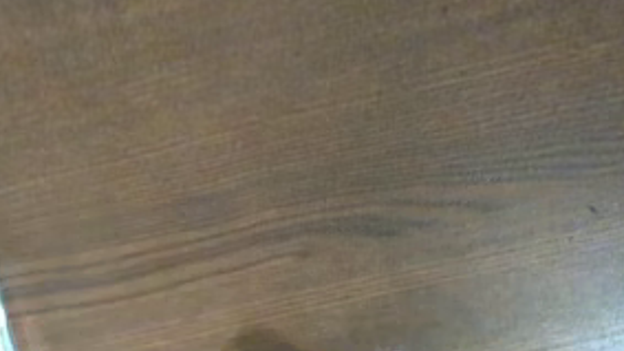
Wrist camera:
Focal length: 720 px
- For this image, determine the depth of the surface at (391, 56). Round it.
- roughly 0.35 metres
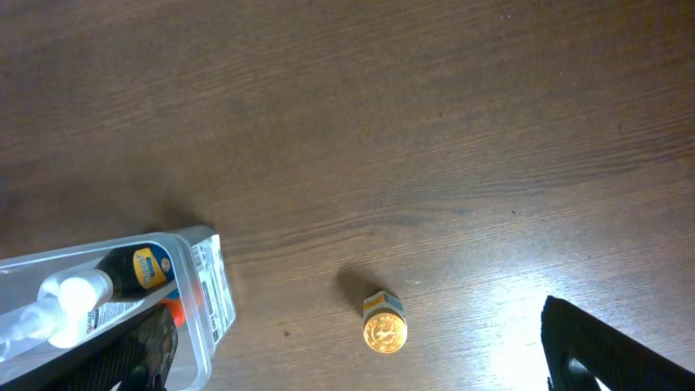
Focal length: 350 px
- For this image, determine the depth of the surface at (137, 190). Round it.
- roughly 0.37 metres
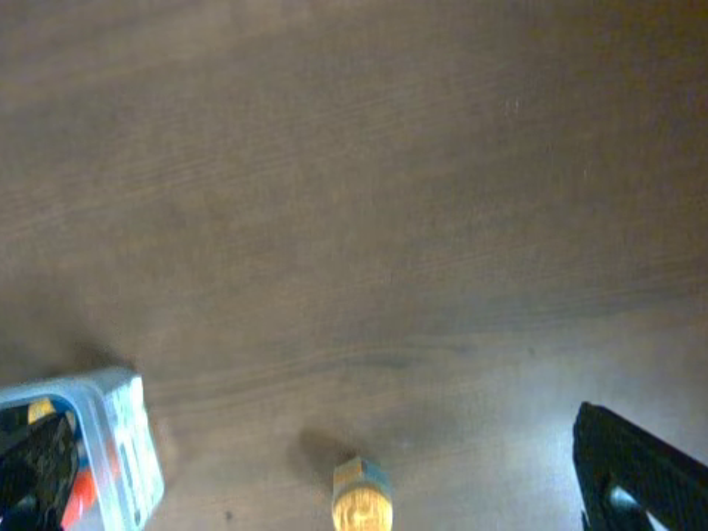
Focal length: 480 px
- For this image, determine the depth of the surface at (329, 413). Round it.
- roughly 0.37 metres
